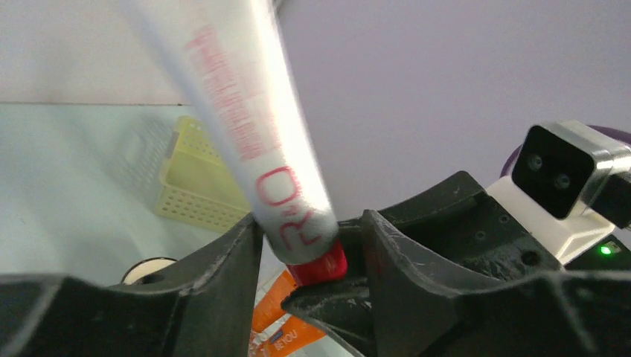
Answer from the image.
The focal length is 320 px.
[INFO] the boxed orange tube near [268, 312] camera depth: 41.0 cm
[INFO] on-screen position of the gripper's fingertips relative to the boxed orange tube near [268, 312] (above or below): above
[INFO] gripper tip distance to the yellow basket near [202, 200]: 41.6 cm
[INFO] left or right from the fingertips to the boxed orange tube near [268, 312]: left
